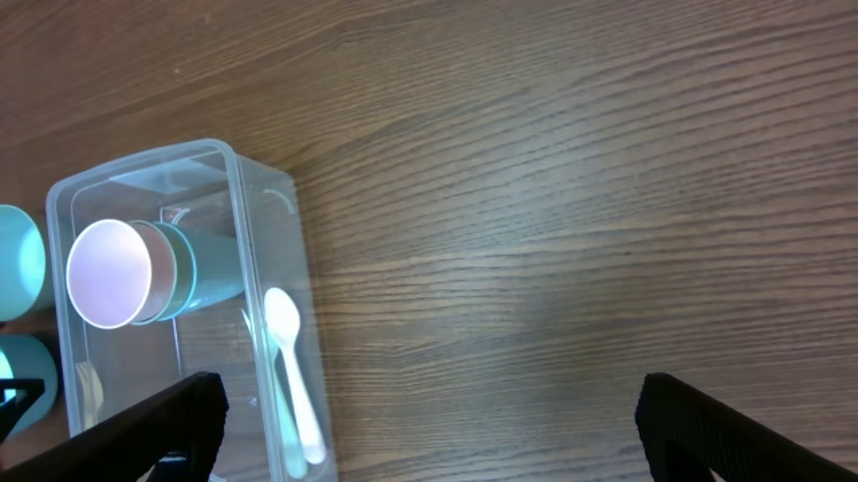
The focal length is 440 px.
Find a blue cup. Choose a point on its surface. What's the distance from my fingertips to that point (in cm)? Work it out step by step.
Where the fingertips would meet: at (424, 398), depth ~ 9.5 cm
Blue cup: at (24, 275), depth ~ 44.9 cm
Ahead = object depth - fingertip depth = 44.9 - 9.5 = 35.4 cm
Right of the fingertips ~ -41.7 cm
Down from the fingertips ~ 0.3 cm
Total distance = sqrt(ahead**2 + right**2 + down**2) = sqrt(35.4**2 + (-41.7)**2 + 0.3**2) = 54.7 cm
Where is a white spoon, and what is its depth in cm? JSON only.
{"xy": [282, 309], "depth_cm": 40.3}
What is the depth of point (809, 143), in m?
0.29
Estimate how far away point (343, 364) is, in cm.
38.5
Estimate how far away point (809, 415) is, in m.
0.29
